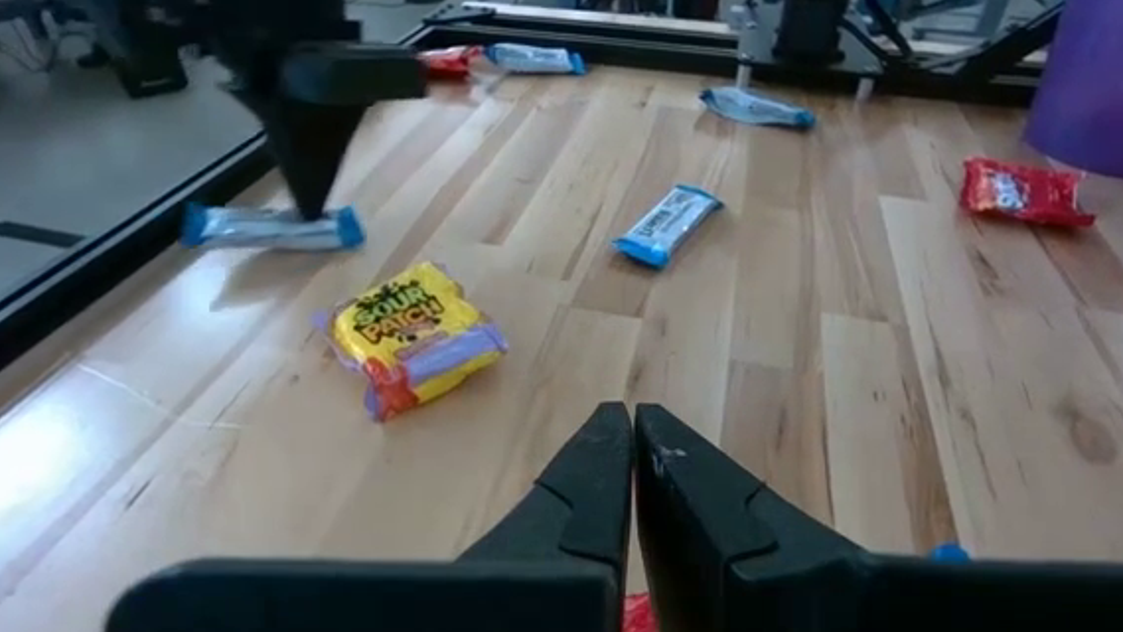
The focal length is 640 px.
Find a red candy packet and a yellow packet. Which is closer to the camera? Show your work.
Red candy packet: at (1021, 192), depth ~ 41.4 cm
Yellow packet: at (411, 336), depth ~ 28.1 cm
Depths: 28.1 < 41.4
Answer: yellow packet
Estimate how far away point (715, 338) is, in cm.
31.4
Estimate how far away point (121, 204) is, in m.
2.112
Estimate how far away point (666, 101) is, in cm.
55.1
